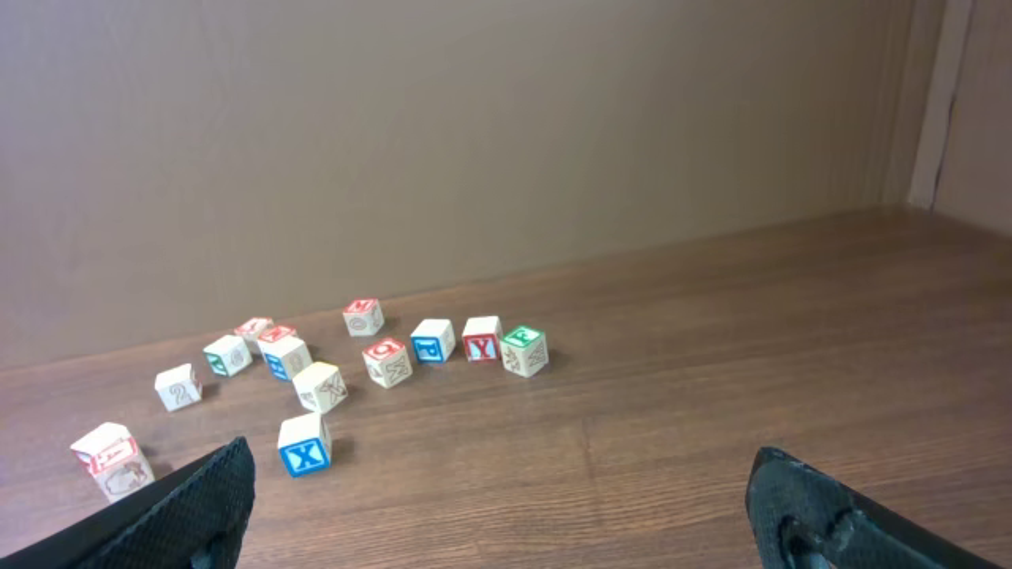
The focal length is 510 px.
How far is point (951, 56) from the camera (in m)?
0.547
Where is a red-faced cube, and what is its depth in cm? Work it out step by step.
Pixel: (483, 329)
Edges: (481, 318), (483, 359)
Apparent span = √((483 − 481)² + (359 − 318)²) = 41 px
Actual span ≈ 3.7 cm
Distance = focal length × actual span / apparent span = 510 × 3.7 / 41 = 46.0 cm
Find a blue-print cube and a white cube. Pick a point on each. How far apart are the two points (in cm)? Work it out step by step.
Blue-print cube: pixel (304, 440), depth ≈ 36.5 cm
White cube: pixel (388, 362), depth ≈ 45.3 cm
Difference in the image plane ≈ 5.8 cm
Depth difference = 45.3 − 36.5 = 8.8 cm
Total distance = √(difference in the image plane² + depth difference²) = √(5.8² + 8.8²) = 10.5 cm
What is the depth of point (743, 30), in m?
0.541
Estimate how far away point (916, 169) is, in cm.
61.1
